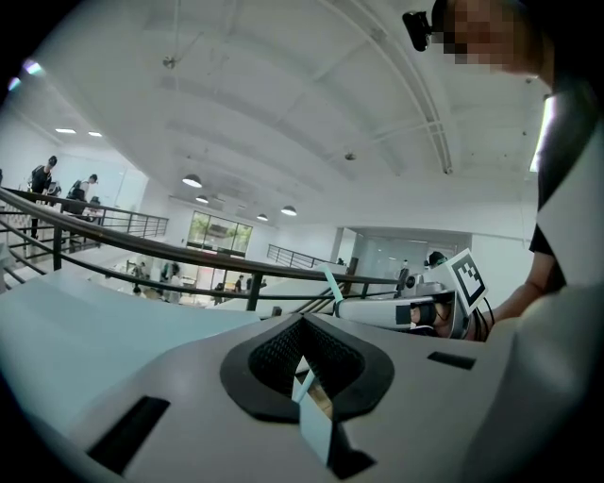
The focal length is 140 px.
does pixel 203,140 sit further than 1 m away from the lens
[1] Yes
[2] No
1

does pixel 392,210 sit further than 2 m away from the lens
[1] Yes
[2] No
1

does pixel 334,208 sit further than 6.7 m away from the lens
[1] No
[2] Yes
1

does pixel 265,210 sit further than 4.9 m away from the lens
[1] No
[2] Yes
2

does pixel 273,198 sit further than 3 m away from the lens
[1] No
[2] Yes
2

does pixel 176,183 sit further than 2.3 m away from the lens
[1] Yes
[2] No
1

